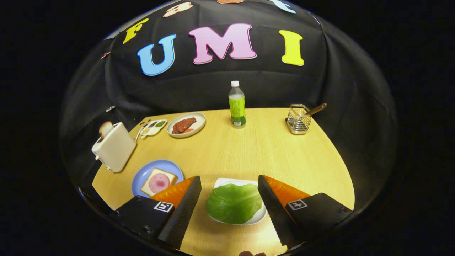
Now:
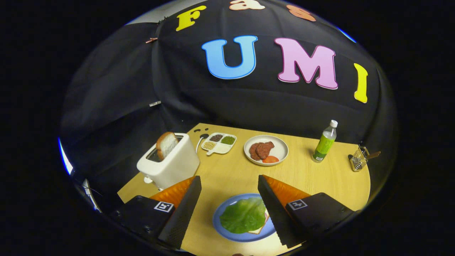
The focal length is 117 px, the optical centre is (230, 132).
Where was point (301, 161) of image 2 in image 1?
[220, 129]
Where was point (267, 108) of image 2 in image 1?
[191, 90]
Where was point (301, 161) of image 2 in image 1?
[219, 129]
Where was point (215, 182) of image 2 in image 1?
[143, 156]
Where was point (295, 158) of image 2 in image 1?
[214, 127]
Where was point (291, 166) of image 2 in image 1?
[207, 134]
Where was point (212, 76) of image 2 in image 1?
[145, 75]
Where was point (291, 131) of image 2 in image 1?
[220, 107]
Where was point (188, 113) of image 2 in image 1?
[136, 111]
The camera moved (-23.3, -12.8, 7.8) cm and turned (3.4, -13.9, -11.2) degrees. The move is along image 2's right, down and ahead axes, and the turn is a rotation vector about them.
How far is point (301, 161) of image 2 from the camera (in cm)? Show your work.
In image 1: (219, 129)
Lens distortion: too large to triangulate
Depth ~ 42.9 cm
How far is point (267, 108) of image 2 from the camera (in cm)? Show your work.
In image 1: (191, 90)
Lens distortion: too large to triangulate
Depth ~ 63.2 cm
